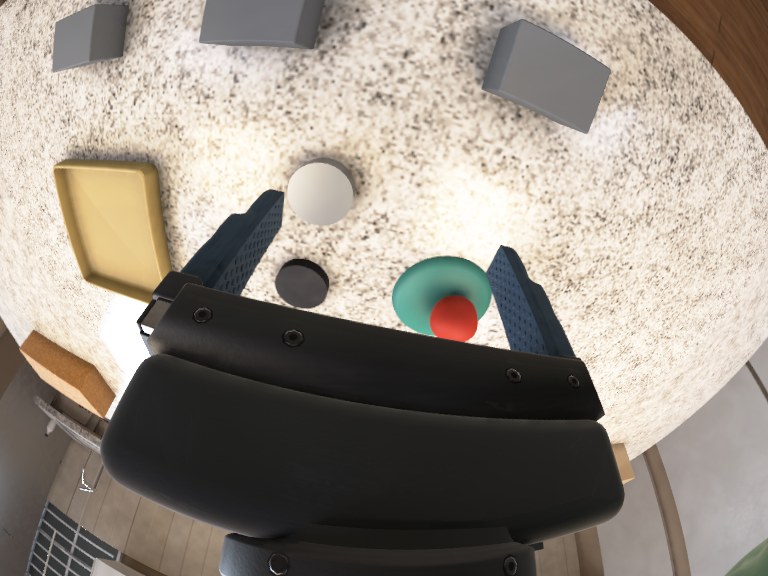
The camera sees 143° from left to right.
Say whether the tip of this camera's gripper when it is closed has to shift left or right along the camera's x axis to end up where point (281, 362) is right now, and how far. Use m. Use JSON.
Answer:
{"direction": "left", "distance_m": 0.024}

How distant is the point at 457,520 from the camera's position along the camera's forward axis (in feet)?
0.12

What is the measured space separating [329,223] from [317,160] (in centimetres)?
5.9

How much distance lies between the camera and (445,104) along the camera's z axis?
0.716 ft

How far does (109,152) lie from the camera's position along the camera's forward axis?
0.23m

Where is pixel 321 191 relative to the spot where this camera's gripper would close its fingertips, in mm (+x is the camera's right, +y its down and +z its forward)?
(-59, -57, 104)

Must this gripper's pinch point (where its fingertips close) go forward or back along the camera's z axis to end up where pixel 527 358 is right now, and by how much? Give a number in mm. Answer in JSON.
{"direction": "back", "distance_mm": 79}

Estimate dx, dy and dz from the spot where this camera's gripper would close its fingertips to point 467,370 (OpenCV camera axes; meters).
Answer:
(0.014, 0.046, -0.086)

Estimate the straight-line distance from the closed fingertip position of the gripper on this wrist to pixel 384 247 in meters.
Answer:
0.16

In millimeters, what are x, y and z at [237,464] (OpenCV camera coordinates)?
(-22, 27, 37)

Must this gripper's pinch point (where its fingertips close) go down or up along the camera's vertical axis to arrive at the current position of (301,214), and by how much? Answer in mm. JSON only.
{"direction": "up", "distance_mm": 40}

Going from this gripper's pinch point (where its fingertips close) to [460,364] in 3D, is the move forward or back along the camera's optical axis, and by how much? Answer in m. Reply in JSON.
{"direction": "back", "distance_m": 0.085}

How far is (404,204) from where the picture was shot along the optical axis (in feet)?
0.91

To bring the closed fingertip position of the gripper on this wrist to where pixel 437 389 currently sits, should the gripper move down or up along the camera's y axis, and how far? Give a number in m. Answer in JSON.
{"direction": "down", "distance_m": 0.048}

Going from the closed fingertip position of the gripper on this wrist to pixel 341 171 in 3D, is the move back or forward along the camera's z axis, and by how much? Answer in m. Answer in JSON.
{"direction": "forward", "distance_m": 0.092}

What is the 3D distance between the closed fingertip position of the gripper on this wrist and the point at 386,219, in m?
0.14

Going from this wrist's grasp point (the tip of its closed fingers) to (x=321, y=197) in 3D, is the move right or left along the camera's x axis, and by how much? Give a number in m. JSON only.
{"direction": "left", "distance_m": 0.059}

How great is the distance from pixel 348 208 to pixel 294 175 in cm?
5.6

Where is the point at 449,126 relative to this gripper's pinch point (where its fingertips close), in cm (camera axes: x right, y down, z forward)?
(5.1, -10.9, 8.0)

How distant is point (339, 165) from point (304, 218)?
59 mm
